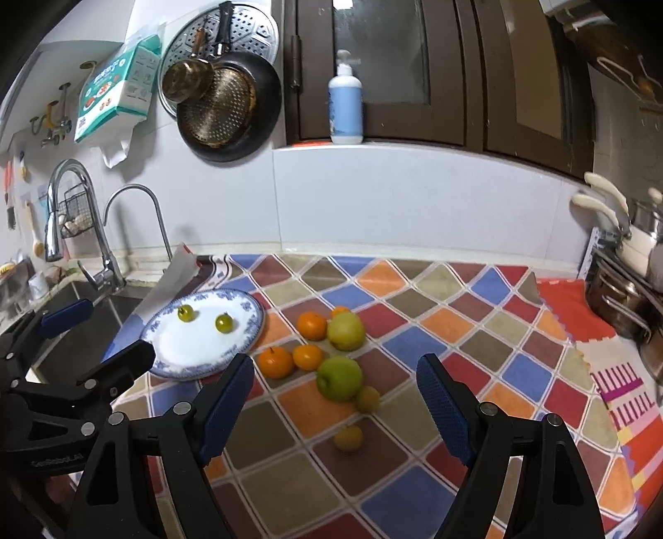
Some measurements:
What would you say the width of the yellow-green apple at <346, 331> is? A rough figure will do. Spell it out.
five centimetres
Which object has the greater depth, the green apple at <340, 378> or the yellow-green apple at <346, 331>?
the yellow-green apple
Estimate the distance from the camera to the blue-and-white plate. A rough figure will do. Spell it out.
thirty-one centimetres
